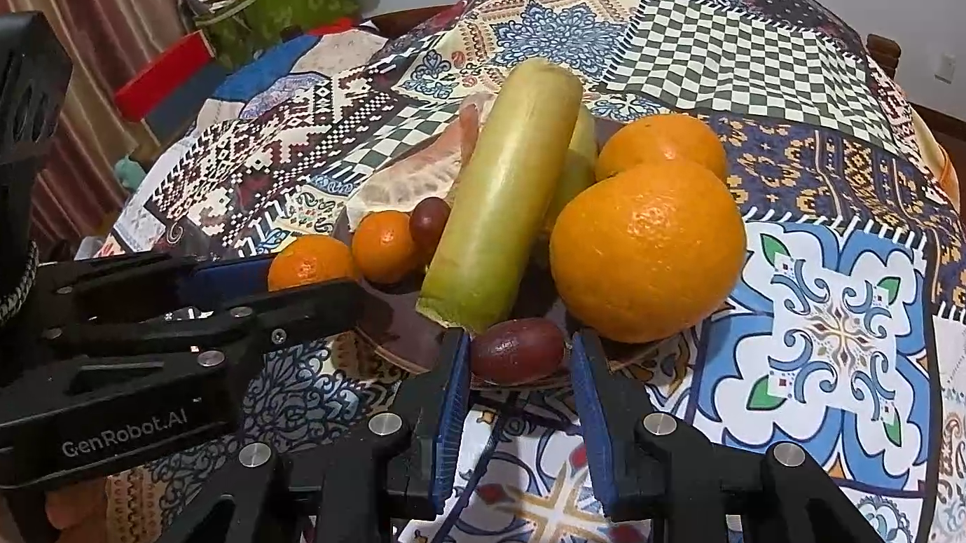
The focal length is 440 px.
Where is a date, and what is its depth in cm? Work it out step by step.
Location: (518, 350)
Endpoints: (518, 319), (518, 386)
Size in pixels = 386 - 319 = 67 px
Actual size ~ 1.9 cm
Depth = focal length * actual size / size in pixels = 440 * 1.9 / 67 = 12.5 cm
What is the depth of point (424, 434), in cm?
7.7
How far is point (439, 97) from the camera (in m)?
0.344
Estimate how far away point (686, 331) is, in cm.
16.0
